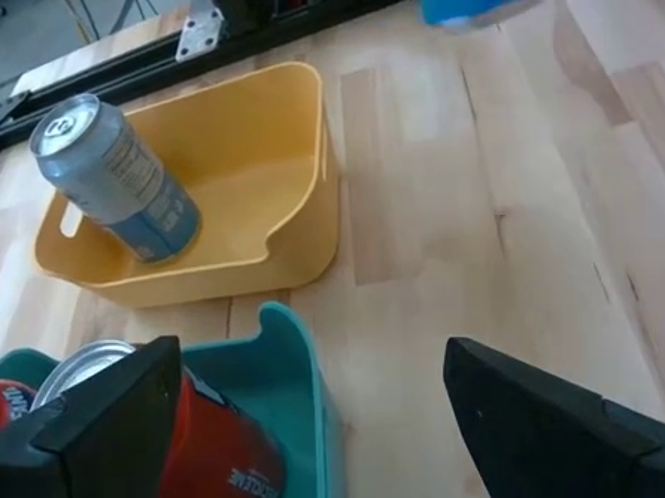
**How far is the silver soda can located at (99, 164) from the end of the gripper fingers?
(A) 6.2 in
(B) 9.3 in**
B

**How far is the red can located at (225, 476) from the end of the gripper fingers?
(A) 9.2 in
(B) 4.4 in**
B

